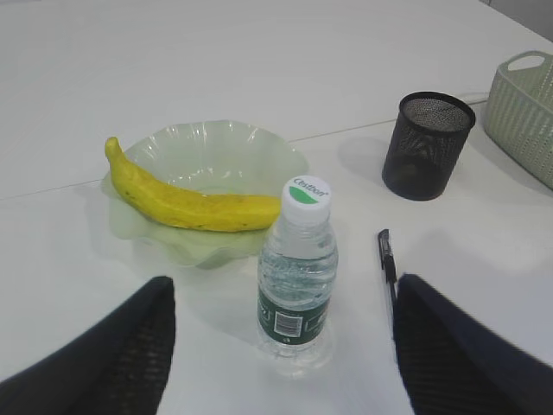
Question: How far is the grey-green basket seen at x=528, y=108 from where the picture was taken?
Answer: Approx. 0.540 meters.

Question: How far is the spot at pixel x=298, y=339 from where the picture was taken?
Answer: Approx. 0.345 meters.

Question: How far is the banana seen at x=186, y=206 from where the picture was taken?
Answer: Approx. 0.455 meters.

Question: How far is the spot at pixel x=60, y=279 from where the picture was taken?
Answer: Approx. 0.422 meters.

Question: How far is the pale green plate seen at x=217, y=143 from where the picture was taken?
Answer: Approx. 0.532 meters.

